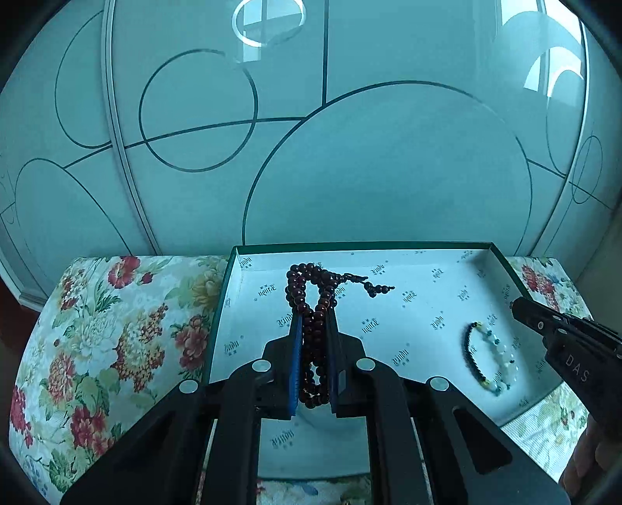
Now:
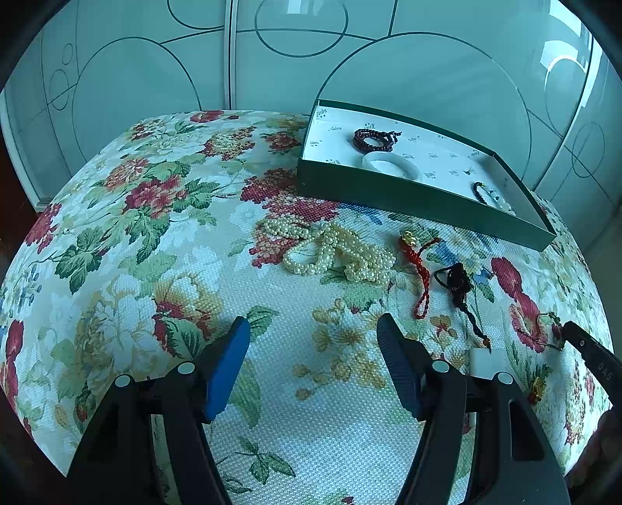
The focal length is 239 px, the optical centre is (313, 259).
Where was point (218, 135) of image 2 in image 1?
[129, 329]
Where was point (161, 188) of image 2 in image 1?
[93, 426]
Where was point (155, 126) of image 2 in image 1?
[79, 285]
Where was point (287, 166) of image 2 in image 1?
hidden
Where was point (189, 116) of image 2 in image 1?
[107, 270]
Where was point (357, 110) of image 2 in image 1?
[292, 250]
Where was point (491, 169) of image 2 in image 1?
[489, 268]
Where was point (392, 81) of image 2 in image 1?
[341, 177]
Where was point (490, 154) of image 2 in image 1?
[486, 247]
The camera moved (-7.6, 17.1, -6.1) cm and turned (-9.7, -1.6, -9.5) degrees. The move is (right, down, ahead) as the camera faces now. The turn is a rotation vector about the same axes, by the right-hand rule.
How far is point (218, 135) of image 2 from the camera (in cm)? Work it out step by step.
Same point in image 1: (129, 329)
Lens distortion: too large to triangulate
Depth by eye ≈ 26.7 cm
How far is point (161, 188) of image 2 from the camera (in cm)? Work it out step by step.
Same point in image 1: (93, 426)
Lens distortion: too large to triangulate
Depth by eye ≈ 19.3 cm
